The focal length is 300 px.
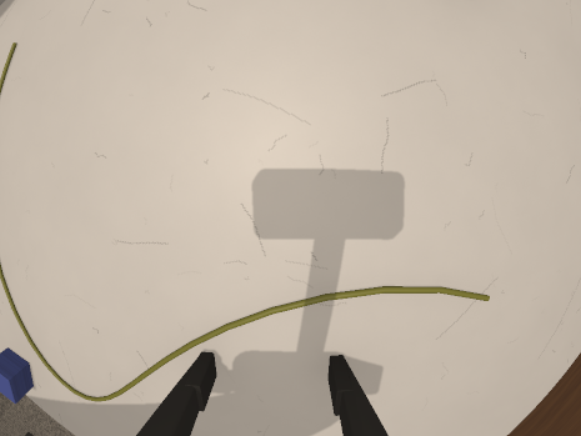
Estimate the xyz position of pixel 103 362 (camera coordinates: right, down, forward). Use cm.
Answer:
(-12.7, 9.4, 15.7)

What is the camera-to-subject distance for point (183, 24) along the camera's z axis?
0.417 ft

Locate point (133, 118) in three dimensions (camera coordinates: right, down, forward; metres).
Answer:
(-0.080, -0.053, 0.135)

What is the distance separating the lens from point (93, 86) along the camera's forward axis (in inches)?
5.18

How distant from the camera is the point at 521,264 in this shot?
0.14 m

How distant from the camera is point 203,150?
13.7 cm

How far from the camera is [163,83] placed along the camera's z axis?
0.433ft

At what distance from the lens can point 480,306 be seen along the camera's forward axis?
0.486 ft

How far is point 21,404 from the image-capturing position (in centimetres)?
119.2

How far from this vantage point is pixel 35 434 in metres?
1.24

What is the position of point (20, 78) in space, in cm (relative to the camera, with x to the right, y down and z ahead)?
(-17.8, -10.1, 12.9)

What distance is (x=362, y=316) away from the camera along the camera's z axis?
149mm
